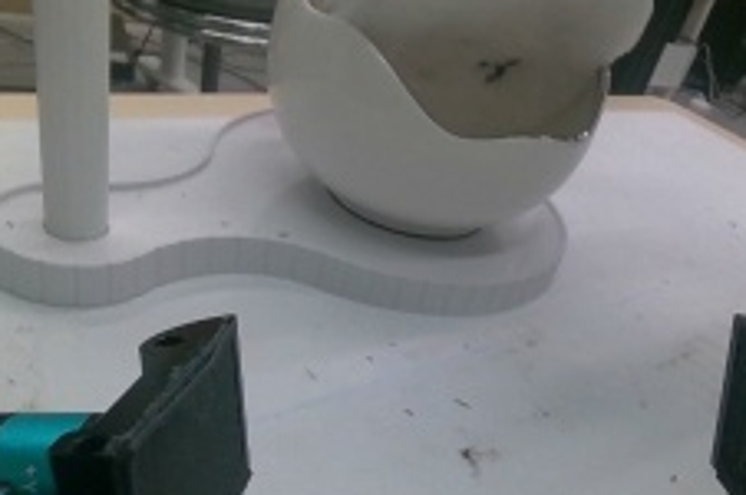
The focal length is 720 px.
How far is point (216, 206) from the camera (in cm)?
27.8
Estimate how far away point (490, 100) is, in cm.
28.0
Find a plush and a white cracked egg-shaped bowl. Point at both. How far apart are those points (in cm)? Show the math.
Plush: at (500, 34), depth: about 25.1 cm
White cracked egg-shaped bowl: at (437, 183), depth: about 26.1 cm
Offset across the image: about 5.5 cm
Depth offset = 26.1 - 25.1 = 1.0 cm
Total distance = sqrt(offset across the image^2 + depth offset^2) = sqrt(5.5^2 + 1.0^2) = 5.6 cm
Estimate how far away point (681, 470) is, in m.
0.25
